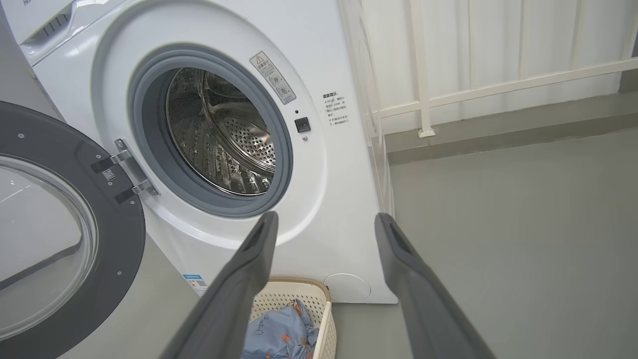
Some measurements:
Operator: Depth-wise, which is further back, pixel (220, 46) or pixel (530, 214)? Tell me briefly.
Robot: Checking pixel (220, 46) against pixel (530, 214), the farther from the camera turns out to be pixel (530, 214).
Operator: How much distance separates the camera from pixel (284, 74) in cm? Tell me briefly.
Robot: Pixel (284, 74) lies at roughly 35.3cm from the camera.
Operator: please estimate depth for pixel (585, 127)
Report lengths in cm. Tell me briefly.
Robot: The estimated depth of pixel (585, 127) from the camera is 85.8cm.
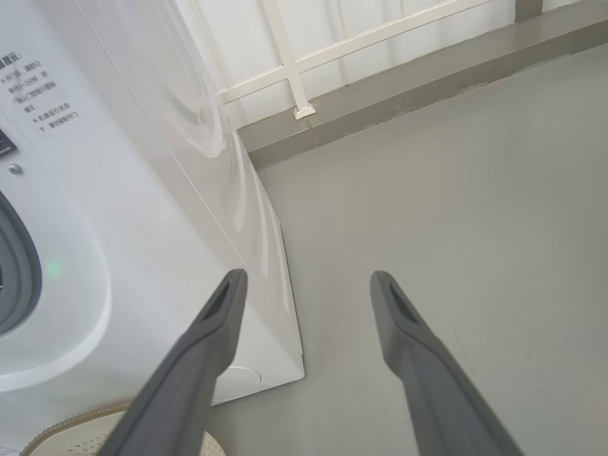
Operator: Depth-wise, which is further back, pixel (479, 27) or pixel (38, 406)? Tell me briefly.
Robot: Checking pixel (479, 27) against pixel (38, 406), the farther from the camera turns out to be pixel (479, 27).
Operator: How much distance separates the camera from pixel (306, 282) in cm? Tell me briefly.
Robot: Pixel (306, 282) lies at roughly 61.1cm from the camera.
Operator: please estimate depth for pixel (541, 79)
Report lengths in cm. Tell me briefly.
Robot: The estimated depth of pixel (541, 79) from the camera is 86.5cm.
